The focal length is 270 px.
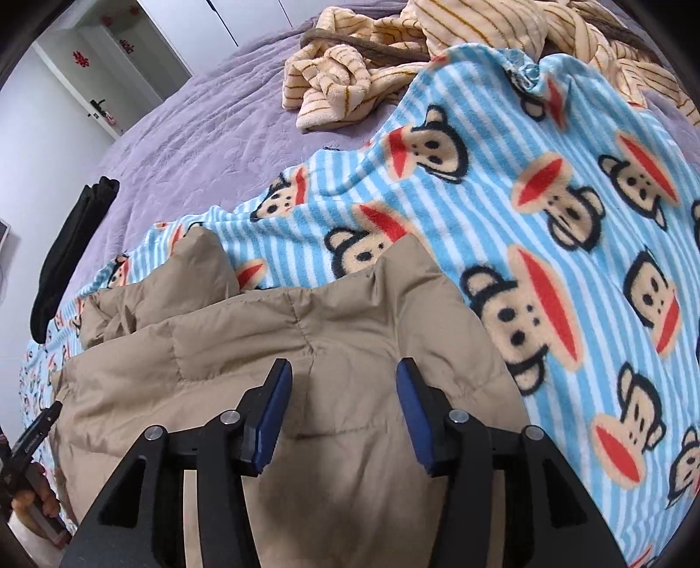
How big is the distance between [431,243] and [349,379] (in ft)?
0.335

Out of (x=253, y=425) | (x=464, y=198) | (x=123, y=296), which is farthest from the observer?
(x=123, y=296)

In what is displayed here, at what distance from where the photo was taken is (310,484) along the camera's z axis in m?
0.096

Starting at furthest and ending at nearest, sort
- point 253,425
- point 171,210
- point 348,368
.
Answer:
point 171,210 > point 348,368 > point 253,425

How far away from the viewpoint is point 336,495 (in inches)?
3.66

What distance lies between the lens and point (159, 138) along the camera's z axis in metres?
0.477

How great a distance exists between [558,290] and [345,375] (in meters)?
0.137

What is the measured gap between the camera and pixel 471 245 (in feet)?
0.510

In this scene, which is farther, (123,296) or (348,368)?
(123,296)

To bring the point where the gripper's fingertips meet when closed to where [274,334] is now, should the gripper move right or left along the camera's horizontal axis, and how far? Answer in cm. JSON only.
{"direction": "left", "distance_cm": 3.9}

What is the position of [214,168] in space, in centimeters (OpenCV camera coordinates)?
(-19.4, -19.8, 34.1)

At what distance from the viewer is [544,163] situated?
0.137 m

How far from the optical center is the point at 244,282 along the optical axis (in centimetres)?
22.9

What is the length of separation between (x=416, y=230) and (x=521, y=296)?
8.2 cm

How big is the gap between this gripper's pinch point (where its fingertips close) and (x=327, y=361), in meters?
0.012

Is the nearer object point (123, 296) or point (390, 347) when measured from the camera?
point (390, 347)

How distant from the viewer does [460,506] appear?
4.2 cm

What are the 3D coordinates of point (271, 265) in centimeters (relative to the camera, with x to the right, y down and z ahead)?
(-6.2, -2.9, 22.9)

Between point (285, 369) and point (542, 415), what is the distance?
0.492 ft

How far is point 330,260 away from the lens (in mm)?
204

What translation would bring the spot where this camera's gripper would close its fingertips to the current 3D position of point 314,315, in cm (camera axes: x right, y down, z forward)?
(-1.7, -2.7, 2.0)

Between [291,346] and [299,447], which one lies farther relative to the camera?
[291,346]

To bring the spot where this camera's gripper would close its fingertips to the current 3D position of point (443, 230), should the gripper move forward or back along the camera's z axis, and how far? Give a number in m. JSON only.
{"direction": "forward", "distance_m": 0.036}

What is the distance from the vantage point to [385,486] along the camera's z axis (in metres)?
0.094

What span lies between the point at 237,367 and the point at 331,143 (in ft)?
0.806

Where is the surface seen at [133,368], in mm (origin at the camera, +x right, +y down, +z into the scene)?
(-134, 45, 131)

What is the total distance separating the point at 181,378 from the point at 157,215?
0.332 meters
